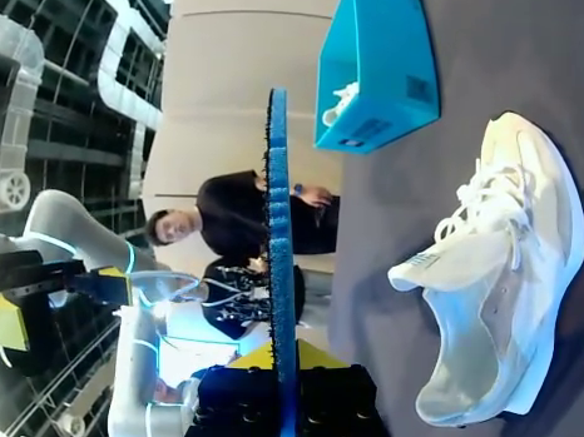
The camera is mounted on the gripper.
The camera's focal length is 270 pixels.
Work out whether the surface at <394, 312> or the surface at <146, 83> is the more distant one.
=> the surface at <146, 83>
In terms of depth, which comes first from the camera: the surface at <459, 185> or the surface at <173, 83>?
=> the surface at <459, 185>
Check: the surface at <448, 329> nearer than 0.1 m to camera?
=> no
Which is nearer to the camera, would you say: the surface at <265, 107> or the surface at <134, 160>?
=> the surface at <265, 107>
